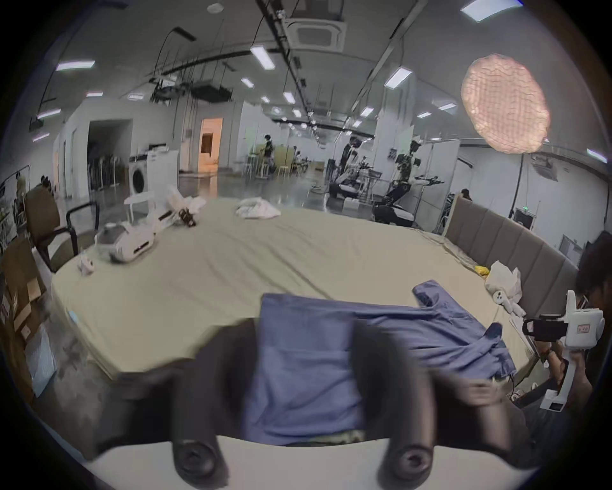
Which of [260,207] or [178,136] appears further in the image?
[178,136]

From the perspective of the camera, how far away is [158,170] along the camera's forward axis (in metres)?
1.680

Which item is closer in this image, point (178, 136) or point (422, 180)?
point (422, 180)

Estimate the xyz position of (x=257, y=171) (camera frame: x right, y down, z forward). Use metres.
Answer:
(-1.687, -2.550, 5.754)

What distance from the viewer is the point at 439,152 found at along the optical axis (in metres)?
2.442

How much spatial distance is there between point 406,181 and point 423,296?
2.573 meters

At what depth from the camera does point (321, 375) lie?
0.256 meters

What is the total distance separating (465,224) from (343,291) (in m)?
1.143

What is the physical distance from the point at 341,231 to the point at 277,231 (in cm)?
31.8

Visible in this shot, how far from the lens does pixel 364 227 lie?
3.310 feet

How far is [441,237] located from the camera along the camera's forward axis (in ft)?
3.677

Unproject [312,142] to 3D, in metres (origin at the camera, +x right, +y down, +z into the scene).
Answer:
(0.234, -4.146, 6.472)

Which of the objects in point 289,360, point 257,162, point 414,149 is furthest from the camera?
point 257,162

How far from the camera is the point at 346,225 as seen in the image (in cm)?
99.3

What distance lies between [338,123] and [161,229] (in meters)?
7.671

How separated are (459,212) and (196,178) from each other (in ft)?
20.833

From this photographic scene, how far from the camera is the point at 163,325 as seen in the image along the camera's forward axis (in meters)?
0.273

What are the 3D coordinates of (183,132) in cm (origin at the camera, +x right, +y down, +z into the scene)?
(-479.9, -442.2, 508.6)

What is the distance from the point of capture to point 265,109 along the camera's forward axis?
572.9cm

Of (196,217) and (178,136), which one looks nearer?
(196,217)

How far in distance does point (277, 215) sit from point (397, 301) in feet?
2.384

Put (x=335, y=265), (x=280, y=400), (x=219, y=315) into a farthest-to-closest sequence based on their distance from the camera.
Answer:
(x=335, y=265)
(x=219, y=315)
(x=280, y=400)

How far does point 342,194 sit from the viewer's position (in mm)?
4004
